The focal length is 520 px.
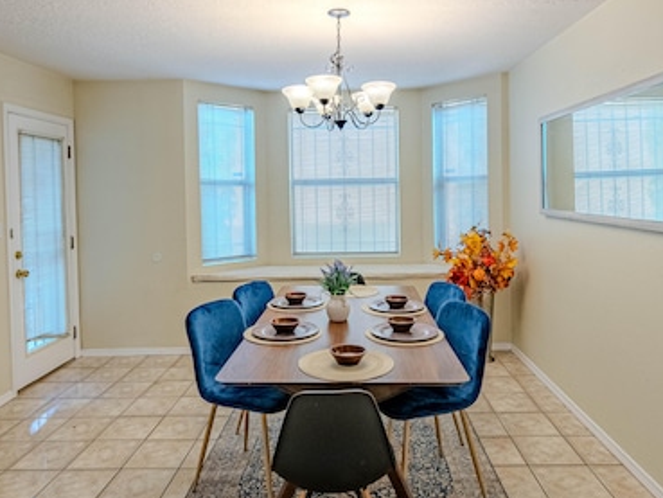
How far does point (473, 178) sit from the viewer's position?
469 centimetres

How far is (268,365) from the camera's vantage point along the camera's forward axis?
2140mm

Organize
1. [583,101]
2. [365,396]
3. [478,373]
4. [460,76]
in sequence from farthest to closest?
1. [460,76]
2. [583,101]
3. [478,373]
4. [365,396]

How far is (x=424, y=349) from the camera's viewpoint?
230 centimetres

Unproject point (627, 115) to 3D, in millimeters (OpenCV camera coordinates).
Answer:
(1488, -670, 2488)

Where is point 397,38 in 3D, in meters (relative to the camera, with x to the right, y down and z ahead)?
(0.44, -1.38, 3.25)

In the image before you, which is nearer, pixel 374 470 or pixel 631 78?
pixel 374 470

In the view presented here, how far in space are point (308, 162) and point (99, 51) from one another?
2.20m

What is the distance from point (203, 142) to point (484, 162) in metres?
2.58

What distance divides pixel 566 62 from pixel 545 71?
0.36 metres

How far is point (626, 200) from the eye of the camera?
2.55 metres

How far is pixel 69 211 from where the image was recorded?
4.53 meters

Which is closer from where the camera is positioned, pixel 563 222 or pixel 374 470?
pixel 374 470

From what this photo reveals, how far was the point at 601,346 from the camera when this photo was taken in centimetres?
294

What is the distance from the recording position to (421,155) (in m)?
5.03

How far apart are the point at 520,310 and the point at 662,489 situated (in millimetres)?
2055

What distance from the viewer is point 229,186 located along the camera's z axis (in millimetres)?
4977

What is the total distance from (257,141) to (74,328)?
7.78ft

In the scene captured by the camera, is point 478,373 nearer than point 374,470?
No

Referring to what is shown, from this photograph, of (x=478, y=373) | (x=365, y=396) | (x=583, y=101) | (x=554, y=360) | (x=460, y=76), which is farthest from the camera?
(x=460, y=76)

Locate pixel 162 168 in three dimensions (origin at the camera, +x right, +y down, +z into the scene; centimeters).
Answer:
(-148, -73, 456)

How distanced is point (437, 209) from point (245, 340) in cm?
298

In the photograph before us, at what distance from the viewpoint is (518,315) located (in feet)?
14.5
